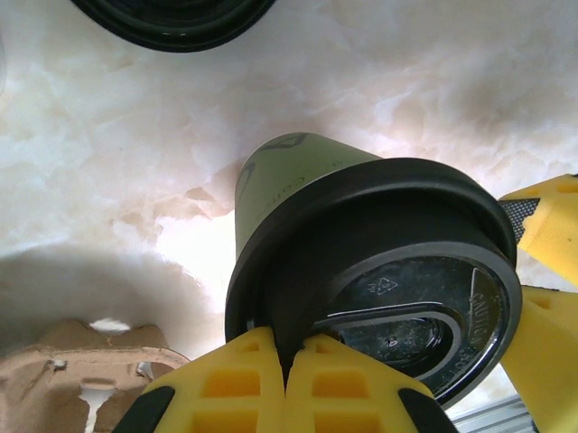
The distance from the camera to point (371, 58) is eighteen centimetres.
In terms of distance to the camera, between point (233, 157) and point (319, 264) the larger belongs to point (233, 157).
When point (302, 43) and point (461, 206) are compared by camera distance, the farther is point (302, 43).
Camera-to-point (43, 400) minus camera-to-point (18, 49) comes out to seven centimetres.
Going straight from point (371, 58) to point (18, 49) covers sixteen centimetres.
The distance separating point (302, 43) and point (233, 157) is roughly six centimetres.
